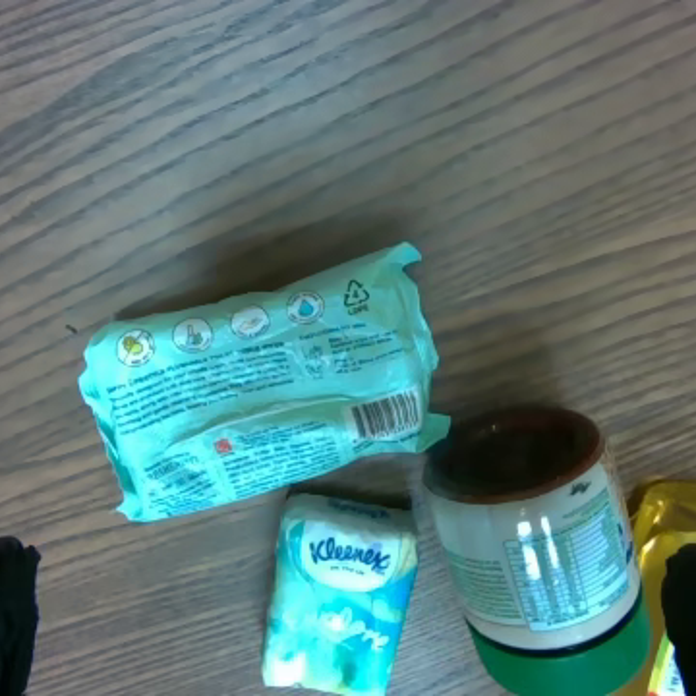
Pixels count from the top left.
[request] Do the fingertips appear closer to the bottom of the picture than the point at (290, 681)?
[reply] No.
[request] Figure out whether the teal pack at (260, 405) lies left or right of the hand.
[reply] Left.
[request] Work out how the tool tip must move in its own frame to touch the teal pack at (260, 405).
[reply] 3.7 centimetres left; 3.8 centimetres down; 11.8 centimetres forward.
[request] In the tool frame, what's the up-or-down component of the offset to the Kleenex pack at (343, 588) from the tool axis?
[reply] 10.9 centimetres down.
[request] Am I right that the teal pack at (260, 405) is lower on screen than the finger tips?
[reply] No.
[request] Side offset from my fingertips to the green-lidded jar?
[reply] 5.1 centimetres right.
